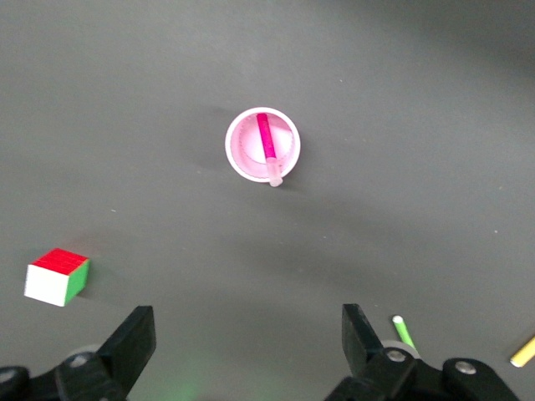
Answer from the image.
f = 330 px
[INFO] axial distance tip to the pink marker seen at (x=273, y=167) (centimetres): 25.0
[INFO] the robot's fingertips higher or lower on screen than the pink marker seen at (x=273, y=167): lower
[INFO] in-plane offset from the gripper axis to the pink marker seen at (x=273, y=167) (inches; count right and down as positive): 0.6, -3.4
